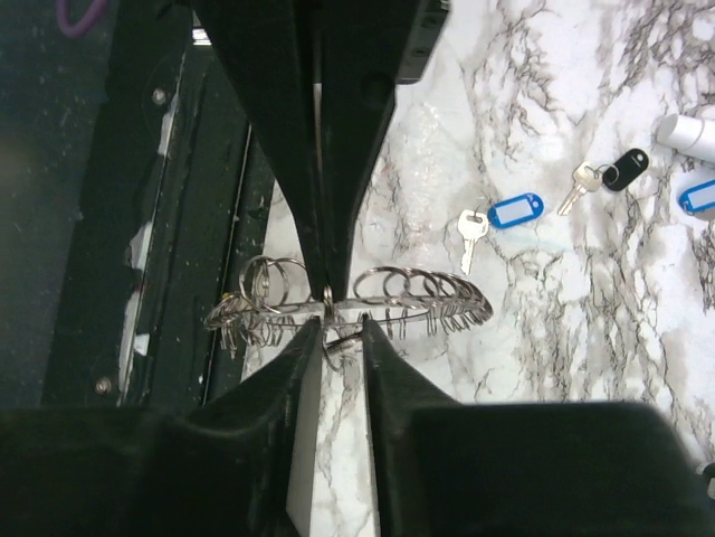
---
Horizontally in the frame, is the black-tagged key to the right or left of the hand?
right
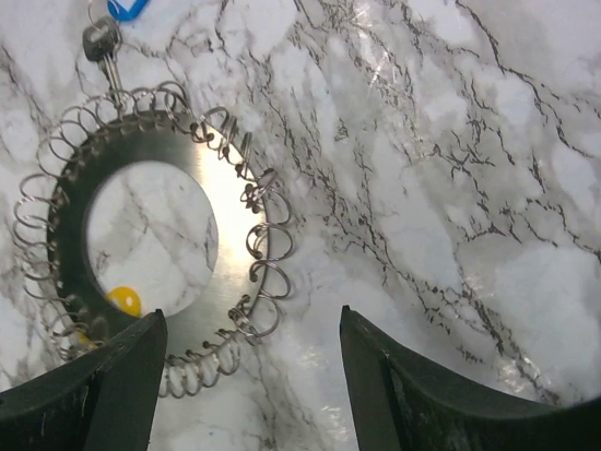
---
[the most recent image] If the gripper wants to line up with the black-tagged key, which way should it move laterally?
left
